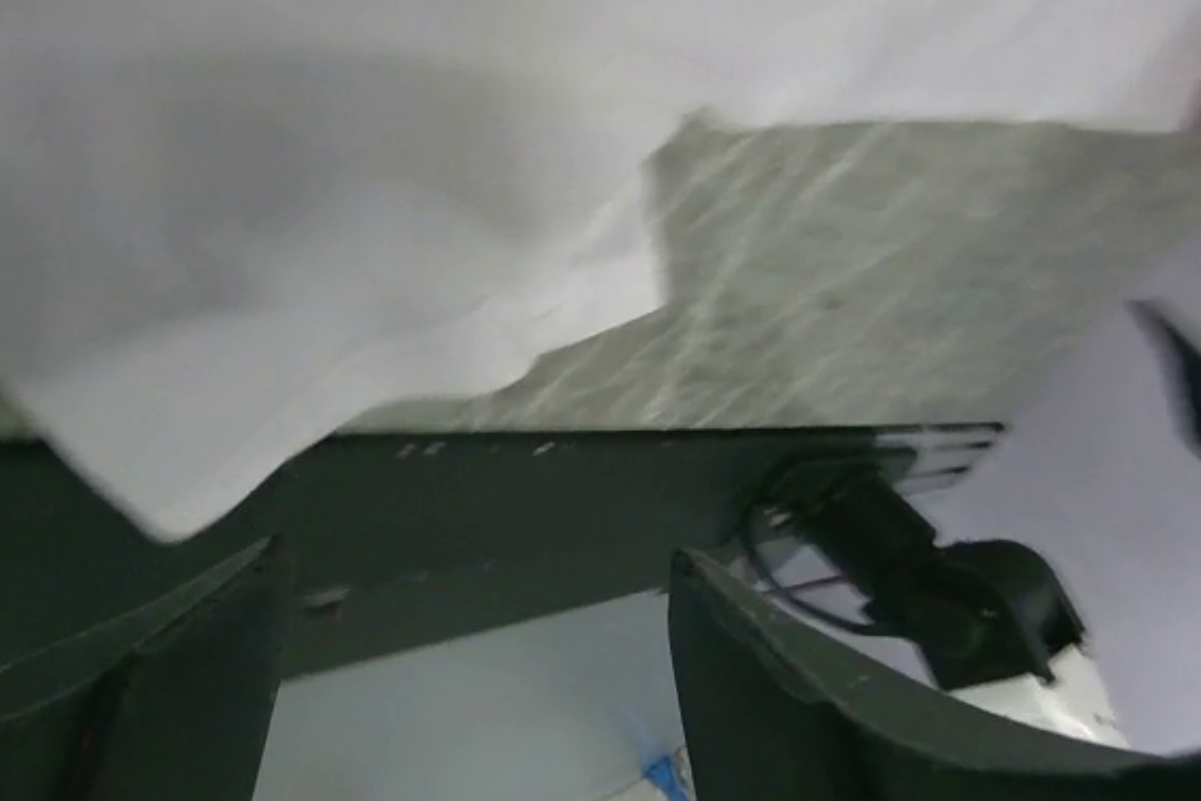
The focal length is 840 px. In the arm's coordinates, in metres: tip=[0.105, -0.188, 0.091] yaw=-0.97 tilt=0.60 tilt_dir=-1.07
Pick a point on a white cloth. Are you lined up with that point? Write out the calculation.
White cloth: pixel (227, 198)
Spot straight below the gripper: (277, 285)
Offset right in the image: about -0.005 m
Offset up in the image: about 0.026 m
Image right, in the arm's axes = (cos(yaw), sin(yaw)) = (cos(-0.97), sin(-0.97)) = (0.565, -0.825)
Image up, in the arm's axes = (-sin(yaw), cos(yaw)) = (0.825, 0.565)
Move = offset right * image right + offset up * image up = -0.005 * (0.565, -0.825) + 0.026 * (0.825, 0.565) = (0.019, 0.019) m
Goal = tip + move = (0.105, -0.188) + (0.019, 0.019) = (0.124, -0.169) m
Length of the move = sqrt(0.019^2 + 0.019^2) = 0.027 m
Lined up (within 0.02 m)? 0.027 >= 0.02, so no
